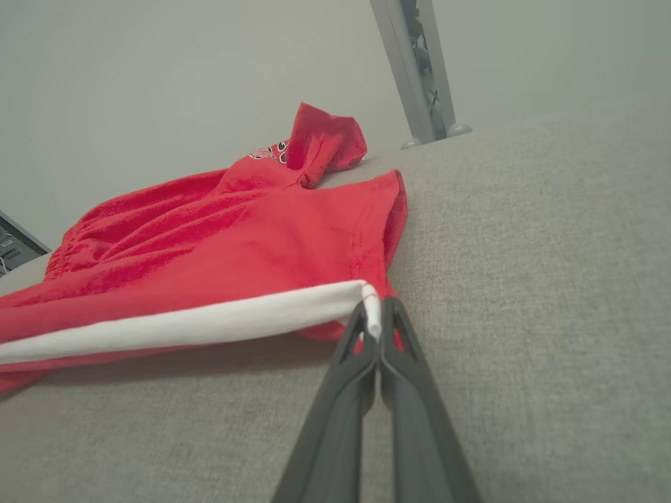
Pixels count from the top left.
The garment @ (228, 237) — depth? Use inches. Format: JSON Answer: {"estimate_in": 9.8}
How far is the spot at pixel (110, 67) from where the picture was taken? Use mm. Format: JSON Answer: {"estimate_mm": 597}
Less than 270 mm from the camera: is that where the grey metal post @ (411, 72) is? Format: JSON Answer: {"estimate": false}
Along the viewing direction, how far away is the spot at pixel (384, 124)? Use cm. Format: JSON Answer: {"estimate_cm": 54.8}
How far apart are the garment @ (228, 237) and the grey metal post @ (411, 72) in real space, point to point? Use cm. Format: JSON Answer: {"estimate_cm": 39.2}
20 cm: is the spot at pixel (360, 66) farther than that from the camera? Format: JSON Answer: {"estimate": true}
